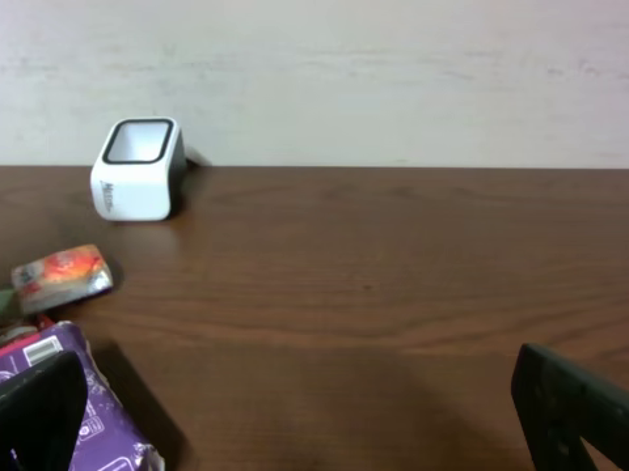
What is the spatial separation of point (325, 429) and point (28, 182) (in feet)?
1.807

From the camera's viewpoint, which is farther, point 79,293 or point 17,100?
point 17,100

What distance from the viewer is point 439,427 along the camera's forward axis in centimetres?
26.0

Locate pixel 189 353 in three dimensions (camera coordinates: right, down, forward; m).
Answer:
(-0.092, 0.087, 0.309)

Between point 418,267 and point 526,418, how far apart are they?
0.308 m

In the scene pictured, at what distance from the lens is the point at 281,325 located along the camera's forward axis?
334 mm

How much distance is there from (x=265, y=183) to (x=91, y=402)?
1.244 ft

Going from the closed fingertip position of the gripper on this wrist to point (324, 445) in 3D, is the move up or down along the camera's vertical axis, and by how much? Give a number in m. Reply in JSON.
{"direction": "down", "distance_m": 0.089}

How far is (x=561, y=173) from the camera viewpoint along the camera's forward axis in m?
0.575

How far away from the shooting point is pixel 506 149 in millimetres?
596

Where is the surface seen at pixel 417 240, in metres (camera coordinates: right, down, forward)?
(0.103, 0.005, 0.436)

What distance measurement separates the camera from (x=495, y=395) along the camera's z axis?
27.9 cm

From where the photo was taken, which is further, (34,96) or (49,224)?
(34,96)

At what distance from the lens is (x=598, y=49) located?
529mm

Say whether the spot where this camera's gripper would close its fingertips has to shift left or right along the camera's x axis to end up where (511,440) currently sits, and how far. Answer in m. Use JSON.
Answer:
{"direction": "right", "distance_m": 0.120}

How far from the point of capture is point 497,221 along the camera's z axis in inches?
18.33

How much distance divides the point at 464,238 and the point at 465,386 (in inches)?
7.40

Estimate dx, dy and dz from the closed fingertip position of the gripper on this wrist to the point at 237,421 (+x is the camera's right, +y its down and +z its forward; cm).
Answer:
(-4.3, 8.2, 16.7)

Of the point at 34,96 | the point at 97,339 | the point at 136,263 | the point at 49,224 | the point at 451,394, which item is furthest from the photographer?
the point at 34,96

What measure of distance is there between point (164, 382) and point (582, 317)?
319mm

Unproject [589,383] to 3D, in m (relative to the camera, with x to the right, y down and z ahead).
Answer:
(0.047, 0.026, 0.076)

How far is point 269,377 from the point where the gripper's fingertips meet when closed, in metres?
0.208

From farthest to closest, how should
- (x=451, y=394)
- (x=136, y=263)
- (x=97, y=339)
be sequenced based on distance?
1. (x=136, y=263)
2. (x=97, y=339)
3. (x=451, y=394)

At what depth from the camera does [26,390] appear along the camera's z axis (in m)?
0.073

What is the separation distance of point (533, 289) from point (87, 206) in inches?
19.45

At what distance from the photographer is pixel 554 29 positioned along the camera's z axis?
51.8 cm
